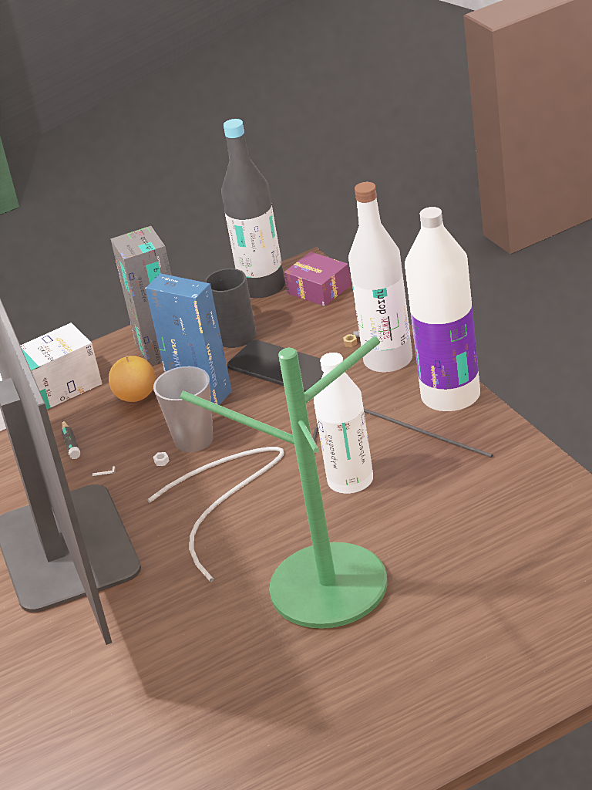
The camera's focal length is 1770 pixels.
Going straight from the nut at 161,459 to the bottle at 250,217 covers 1.5 feet.
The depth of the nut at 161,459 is 8.4 feet.
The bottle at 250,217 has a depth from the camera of 9.2 feet.
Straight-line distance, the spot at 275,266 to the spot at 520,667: 3.1 feet.
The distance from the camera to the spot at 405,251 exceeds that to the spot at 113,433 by 6.3 feet.
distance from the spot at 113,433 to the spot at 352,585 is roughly 1.8 feet
